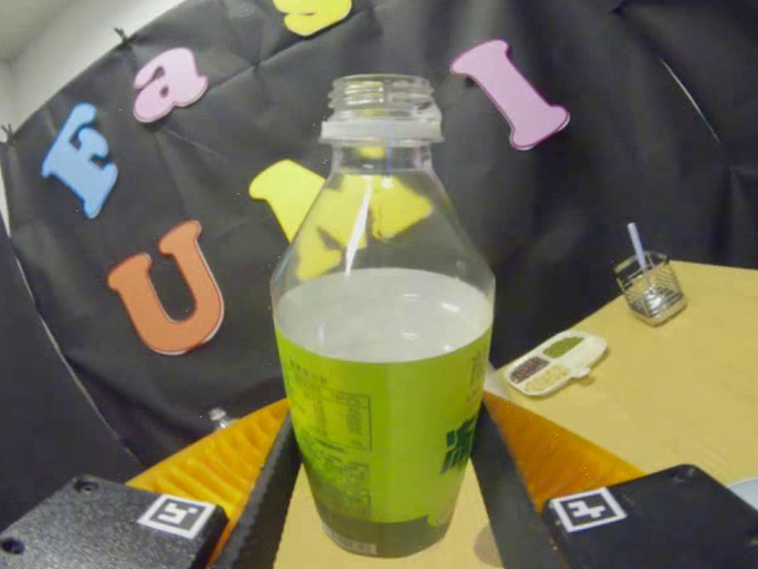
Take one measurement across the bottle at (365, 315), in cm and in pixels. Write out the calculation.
True size ≈ 5.8 cm
Edge pixels: (273, 315), (492, 315)
Size in pixels = 492 - 273 = 219 px
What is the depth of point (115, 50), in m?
0.982
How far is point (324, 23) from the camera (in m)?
0.906
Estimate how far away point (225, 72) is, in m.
0.932
